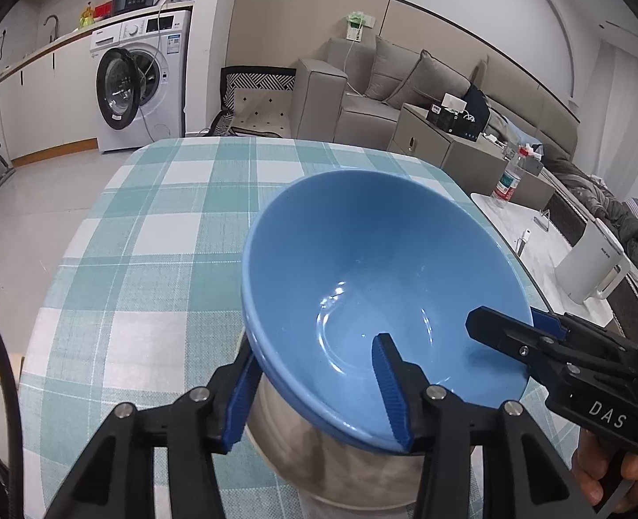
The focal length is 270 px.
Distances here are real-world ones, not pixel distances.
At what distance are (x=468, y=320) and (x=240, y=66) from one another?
6.658 feet

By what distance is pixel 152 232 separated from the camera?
0.275 m

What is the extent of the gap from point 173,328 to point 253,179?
0.843 feet

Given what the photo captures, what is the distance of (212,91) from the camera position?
1.329 meters

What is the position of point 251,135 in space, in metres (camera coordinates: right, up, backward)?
(-0.431, 0.795, -1.567)

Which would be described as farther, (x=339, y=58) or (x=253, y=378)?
(x=339, y=58)

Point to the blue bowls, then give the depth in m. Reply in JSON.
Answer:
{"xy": [365, 251], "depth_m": 0.196}

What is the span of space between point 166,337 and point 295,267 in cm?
13.6

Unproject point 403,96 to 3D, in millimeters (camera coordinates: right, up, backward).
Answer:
(506, 990, -1375)

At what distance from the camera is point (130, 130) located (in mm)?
1166

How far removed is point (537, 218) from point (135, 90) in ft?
6.087

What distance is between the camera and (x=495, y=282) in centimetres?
15.6

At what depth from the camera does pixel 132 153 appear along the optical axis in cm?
125.6

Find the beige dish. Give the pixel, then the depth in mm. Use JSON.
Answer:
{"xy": [343, 471], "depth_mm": 136}

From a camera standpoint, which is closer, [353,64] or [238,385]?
[238,385]

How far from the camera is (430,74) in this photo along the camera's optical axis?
1182 mm

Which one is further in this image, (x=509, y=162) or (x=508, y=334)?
(x=509, y=162)

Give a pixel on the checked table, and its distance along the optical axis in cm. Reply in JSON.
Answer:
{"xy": [154, 251], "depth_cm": 25.7}

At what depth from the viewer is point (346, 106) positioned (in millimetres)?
1220

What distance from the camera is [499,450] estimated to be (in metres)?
0.050
